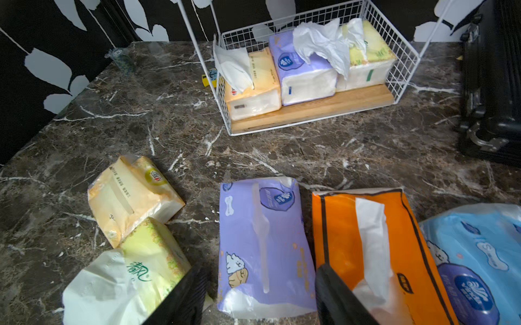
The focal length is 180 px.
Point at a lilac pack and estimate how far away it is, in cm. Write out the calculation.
Location: (266, 269)
Edges: (219, 249), (308, 246)
Size in the image = √((308 - 219)² + (249 - 246)²) = 89 px
True size ≈ 9.3 cm
Depth = focal length × true size / size in the image = 180 × 9.3 / 89 = 18.8 cm
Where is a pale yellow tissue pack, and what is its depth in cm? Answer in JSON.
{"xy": [131, 192], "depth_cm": 24.9}
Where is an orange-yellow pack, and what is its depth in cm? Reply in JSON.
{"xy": [416, 304], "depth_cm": 13.1}
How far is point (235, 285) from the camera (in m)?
0.177
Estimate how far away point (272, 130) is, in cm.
34.2
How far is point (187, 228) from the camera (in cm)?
27.2
